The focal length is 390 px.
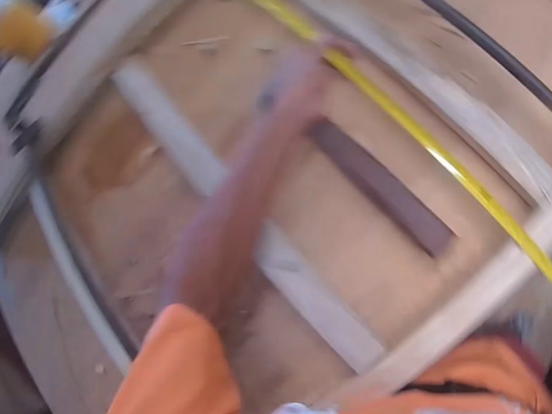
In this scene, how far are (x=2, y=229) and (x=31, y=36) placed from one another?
1.745 ft

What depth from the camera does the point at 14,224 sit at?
2.454 ft

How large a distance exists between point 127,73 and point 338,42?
36.9 centimetres

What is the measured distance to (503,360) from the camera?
427 mm

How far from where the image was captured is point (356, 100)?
502 mm

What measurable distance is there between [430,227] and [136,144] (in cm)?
46.4

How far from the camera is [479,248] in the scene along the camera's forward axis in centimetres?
42.8

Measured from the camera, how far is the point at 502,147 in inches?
15.61

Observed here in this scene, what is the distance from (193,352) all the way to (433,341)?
0.263m

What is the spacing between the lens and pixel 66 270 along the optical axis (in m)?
0.566

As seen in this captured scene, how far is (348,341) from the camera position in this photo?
1.393 ft

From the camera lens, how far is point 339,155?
0.488 metres

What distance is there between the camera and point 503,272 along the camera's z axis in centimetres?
38.0

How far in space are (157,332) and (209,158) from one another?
0.282 metres

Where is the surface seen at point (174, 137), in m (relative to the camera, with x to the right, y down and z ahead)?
(-0.155, -0.103, 0.566)

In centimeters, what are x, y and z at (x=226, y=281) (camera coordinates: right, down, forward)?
(-5.3, 7.7, 39.8)

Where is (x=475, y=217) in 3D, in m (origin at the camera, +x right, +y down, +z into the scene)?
(0.248, 0.015, 0.439)

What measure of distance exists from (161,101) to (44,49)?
0.611m
